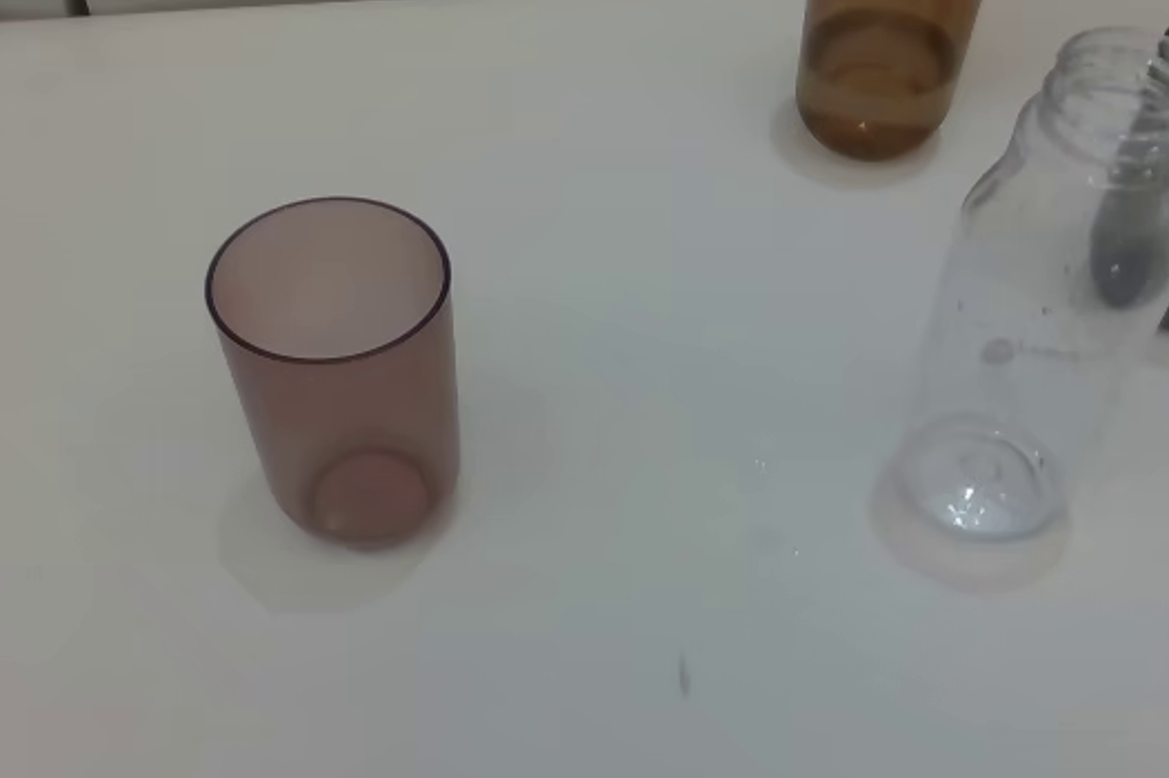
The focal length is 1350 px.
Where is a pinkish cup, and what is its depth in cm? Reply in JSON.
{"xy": [338, 367], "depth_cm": 38.7}
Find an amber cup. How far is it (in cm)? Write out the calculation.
Position in the image: (881, 65)
Edge pixels: (796, 78), (956, 78)
Span in pixels = 956 − 796 = 160 px
Actual span ≈ 6.5 cm
Distance = focal length × actual span / span in pixels = 1350 × 6.5 / 160 = 54.8 cm
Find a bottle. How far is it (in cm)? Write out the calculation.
Position in the image: (1041, 330)
Edge pixels: (942, 270), (1149, 339)
Span in pixels = √((1149 − 942)² + (339 − 270)²) = 218 px
Actual span ≈ 6.3 cm
Distance = focal length × actual span / span in pixels = 1350 × 6.3 / 218 = 39.0 cm
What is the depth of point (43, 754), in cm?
41.1
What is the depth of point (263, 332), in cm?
43.3
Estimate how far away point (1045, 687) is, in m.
0.423
